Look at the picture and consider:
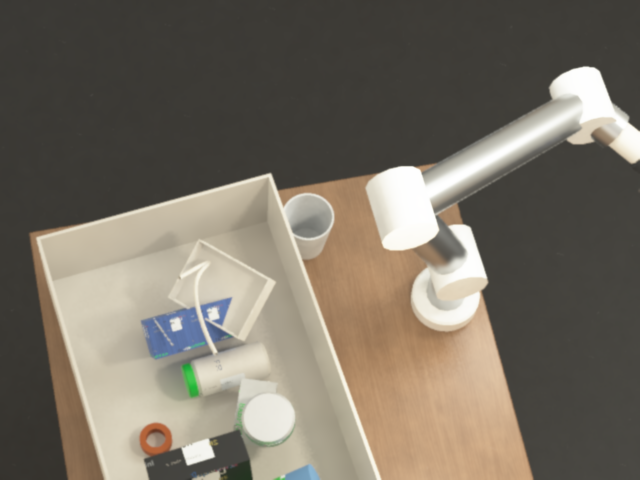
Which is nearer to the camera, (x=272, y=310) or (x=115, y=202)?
(x=272, y=310)

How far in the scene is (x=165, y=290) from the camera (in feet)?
9.801

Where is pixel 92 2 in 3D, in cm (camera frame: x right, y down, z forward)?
(-53.4, -55.8, 410.1)

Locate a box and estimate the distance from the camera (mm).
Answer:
(185,329), 2849 mm

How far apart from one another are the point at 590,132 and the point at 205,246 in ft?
2.180

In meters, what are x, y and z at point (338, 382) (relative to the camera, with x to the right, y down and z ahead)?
(0.030, 0.227, 2.787)

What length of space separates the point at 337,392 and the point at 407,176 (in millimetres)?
420

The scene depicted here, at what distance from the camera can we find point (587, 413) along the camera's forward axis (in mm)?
3705

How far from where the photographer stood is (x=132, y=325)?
9.701ft

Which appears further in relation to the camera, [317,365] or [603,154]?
[603,154]

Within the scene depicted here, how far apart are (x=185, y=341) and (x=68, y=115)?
49.42 inches

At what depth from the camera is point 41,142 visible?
12.906ft

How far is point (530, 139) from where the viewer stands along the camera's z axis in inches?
108.69

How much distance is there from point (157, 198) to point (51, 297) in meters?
0.935

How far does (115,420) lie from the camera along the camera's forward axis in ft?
9.455

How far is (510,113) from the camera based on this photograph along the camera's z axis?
4.017 m

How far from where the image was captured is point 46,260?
9.546ft
